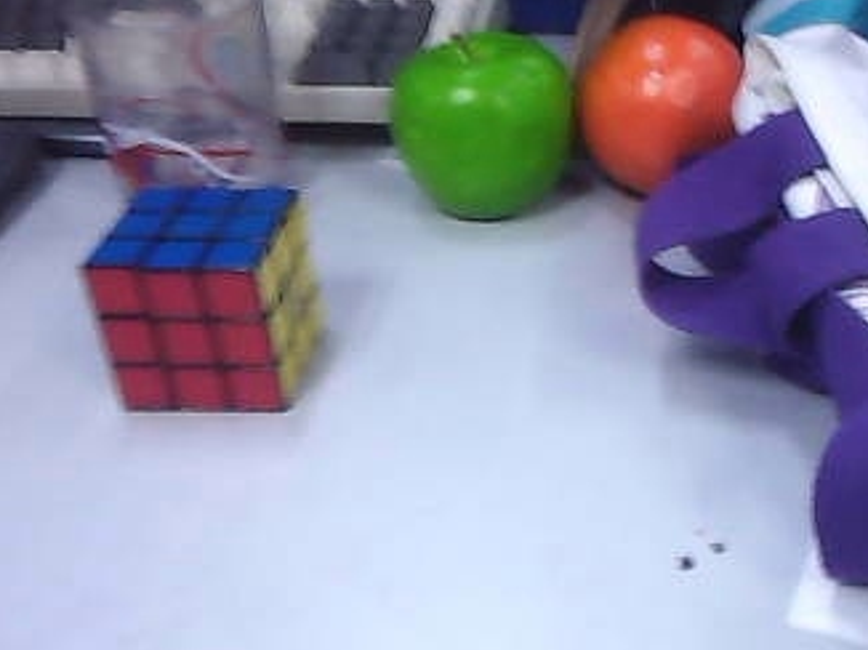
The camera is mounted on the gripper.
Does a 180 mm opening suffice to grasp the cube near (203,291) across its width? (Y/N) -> Y
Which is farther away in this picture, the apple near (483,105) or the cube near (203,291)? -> the apple
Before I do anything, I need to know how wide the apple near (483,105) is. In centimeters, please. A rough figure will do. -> 7 cm
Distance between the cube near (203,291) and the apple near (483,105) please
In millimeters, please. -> 154 mm
